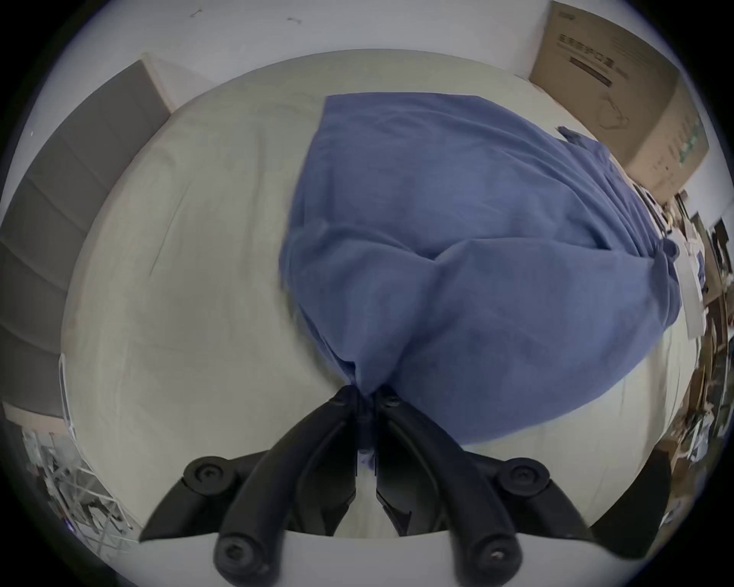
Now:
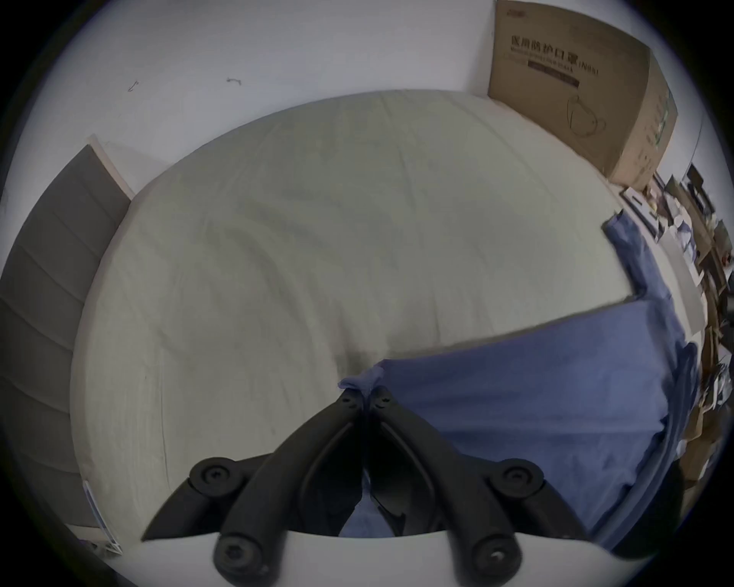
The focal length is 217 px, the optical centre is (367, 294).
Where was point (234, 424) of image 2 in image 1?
[237, 197]
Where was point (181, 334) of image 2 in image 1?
[215, 158]
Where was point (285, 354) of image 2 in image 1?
[302, 153]
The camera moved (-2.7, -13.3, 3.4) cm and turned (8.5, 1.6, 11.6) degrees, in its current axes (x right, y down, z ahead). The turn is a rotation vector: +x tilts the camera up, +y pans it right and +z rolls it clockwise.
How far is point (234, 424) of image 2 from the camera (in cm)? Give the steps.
In image 1: (237, 197)
Lens distortion: too large to triangulate
Estimated depth ≈ 12.4 cm
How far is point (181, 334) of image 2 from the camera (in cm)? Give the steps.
In image 1: (215, 158)
Lens distortion: too large to triangulate
Estimated depth ≈ 16.0 cm
